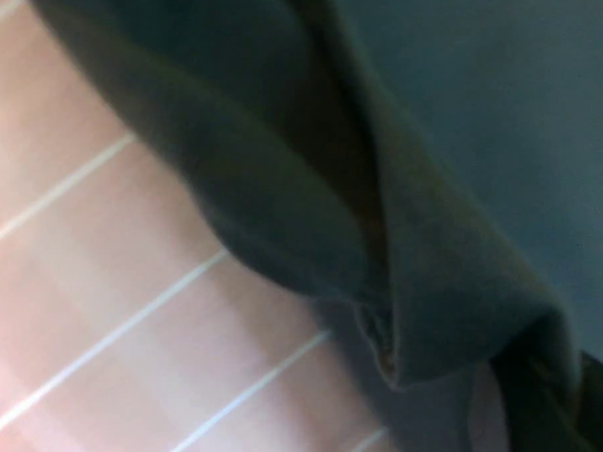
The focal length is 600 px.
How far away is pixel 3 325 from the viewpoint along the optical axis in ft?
0.64

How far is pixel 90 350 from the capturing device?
20.1 cm

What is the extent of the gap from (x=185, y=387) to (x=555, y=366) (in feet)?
0.47

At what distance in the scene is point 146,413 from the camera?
210 mm

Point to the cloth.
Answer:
[246, 179]

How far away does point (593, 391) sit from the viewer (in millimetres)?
92

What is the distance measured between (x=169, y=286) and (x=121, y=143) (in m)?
0.05

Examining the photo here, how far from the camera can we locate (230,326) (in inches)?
8.15

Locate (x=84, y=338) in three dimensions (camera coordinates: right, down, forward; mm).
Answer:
(-72, 37, 200)

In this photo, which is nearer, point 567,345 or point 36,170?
point 567,345

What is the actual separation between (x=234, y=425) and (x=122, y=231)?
81 mm

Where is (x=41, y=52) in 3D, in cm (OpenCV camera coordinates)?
(-7.6, -5.1, 17.9)

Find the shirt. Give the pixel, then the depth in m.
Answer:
(534,117), 0.204 m

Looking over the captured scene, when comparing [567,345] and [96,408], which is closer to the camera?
[567,345]

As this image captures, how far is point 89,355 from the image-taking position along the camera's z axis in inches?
7.93

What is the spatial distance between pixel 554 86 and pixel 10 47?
171 mm

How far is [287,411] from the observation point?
217 mm

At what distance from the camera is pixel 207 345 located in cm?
20.9
